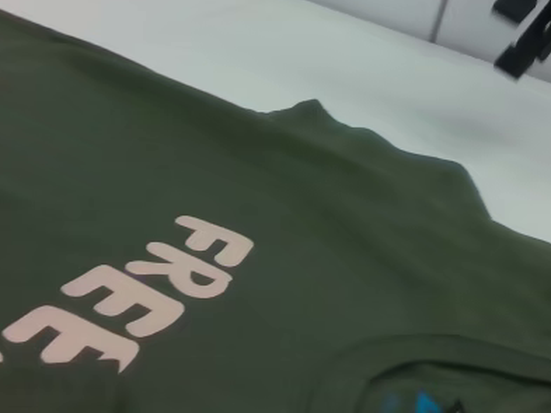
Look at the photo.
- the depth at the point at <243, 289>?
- Around 16.6 inches.
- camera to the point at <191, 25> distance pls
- Around 30.1 inches.
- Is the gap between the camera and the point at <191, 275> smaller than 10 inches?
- No.
